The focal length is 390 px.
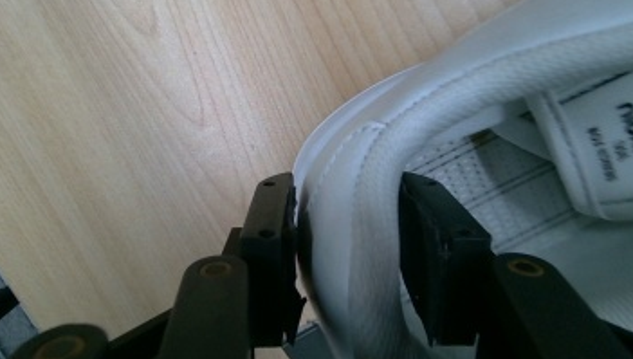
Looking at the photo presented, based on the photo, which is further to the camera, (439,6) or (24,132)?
(24,132)

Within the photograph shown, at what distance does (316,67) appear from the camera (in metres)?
0.151

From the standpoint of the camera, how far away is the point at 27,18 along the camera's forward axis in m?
0.154

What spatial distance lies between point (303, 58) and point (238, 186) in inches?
2.31

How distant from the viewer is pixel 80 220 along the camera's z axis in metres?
0.174

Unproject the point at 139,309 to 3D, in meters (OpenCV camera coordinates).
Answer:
(-0.083, 0.061, 0.182)

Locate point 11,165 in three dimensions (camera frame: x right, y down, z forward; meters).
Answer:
(-0.134, -0.006, 0.169)

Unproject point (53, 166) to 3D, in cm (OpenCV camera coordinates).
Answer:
(-11.4, -0.6, 16.8)

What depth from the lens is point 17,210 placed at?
17.4 cm

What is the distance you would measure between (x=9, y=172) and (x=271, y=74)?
124 mm

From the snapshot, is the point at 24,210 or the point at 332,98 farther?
the point at 24,210

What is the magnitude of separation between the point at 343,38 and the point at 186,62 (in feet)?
0.205

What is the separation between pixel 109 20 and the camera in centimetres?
15.2

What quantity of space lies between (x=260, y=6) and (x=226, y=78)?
3.0 cm

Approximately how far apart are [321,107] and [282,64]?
0.023 meters

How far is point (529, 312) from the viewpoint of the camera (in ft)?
0.184

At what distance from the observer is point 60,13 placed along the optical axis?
0.152 meters

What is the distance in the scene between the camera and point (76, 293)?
0.183m

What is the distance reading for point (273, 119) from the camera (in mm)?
157

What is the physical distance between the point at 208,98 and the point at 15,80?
82 mm
